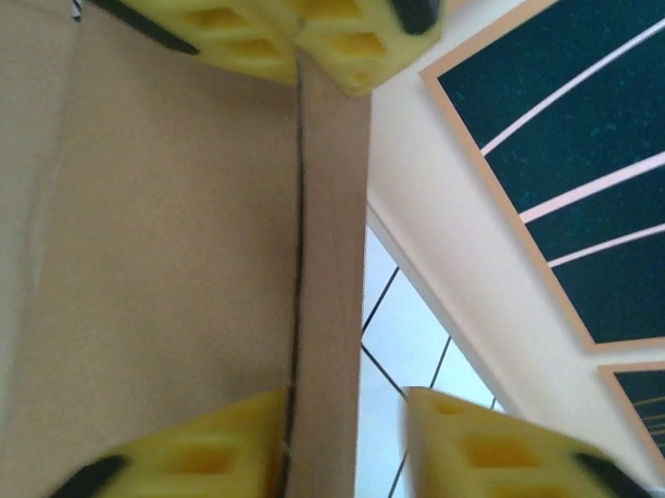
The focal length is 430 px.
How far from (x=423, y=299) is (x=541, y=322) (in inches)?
4.89

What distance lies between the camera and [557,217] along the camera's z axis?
0.36 metres

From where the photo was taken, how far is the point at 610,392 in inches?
17.82

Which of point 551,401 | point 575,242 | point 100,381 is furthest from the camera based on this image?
point 551,401

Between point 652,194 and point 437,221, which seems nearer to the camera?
point 652,194

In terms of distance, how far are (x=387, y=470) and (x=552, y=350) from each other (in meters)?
0.23

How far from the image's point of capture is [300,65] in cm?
8.2

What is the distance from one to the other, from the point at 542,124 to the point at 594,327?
0.707ft

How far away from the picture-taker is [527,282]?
1.357 feet

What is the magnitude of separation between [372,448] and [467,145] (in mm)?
260

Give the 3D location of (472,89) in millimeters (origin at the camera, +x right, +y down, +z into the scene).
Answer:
(108, -123, 329)

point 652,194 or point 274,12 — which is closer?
point 274,12

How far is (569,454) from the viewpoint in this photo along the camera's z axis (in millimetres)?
62

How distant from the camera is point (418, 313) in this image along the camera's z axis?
42.6 centimetres

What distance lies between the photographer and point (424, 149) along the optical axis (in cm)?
37.6

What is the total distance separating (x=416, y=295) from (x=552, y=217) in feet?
0.47

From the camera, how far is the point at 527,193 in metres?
0.36

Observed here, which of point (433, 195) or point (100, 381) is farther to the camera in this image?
point (433, 195)

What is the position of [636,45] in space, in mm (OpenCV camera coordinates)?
(192, -129, 268)

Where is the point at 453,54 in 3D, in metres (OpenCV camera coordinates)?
(0.091, -0.146, 0.320)

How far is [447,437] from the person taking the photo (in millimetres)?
67

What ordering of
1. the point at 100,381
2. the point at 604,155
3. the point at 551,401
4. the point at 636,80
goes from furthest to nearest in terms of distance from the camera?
1. the point at 551,401
2. the point at 604,155
3. the point at 636,80
4. the point at 100,381

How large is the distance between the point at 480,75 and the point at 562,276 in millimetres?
199
